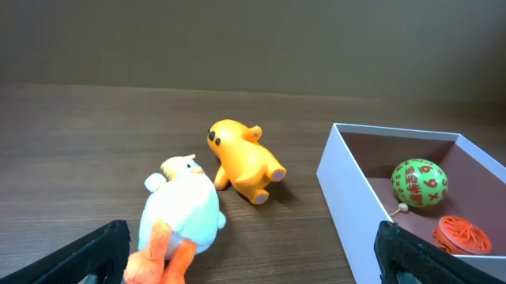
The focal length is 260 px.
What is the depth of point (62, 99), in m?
0.49
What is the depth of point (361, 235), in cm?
24.8
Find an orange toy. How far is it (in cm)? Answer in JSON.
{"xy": [250, 168], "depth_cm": 30.6}
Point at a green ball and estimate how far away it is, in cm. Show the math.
Location: (419, 177)
Edges: (419, 158), (419, 207)
Size in the image = 207 - 158 = 49 px
Actual size ≈ 6.3 cm
Depth = focal length × actual size / size in the image = 260 × 6.3 / 49 = 33.4 cm
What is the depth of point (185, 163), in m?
0.30
